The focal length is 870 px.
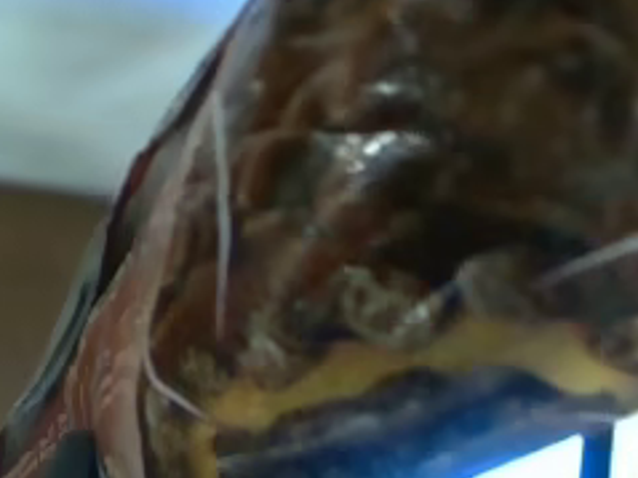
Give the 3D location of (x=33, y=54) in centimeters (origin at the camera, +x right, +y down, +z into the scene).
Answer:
(-10.0, -6.5, 29.0)

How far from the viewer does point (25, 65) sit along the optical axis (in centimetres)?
29.6

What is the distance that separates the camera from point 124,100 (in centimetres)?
30.7

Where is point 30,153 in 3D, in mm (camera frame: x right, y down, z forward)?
(-124, -36, 358)

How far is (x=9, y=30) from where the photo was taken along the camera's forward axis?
28.0cm

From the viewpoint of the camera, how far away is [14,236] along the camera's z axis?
0.361 meters

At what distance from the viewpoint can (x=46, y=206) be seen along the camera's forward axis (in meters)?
0.366

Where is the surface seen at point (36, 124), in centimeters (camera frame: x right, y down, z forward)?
(-11.3, -4.6, 33.4)

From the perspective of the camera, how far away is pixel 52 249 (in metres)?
0.354

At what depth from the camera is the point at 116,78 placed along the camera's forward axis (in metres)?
0.298

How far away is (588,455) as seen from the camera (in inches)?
9.43

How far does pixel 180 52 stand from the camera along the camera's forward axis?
279 mm
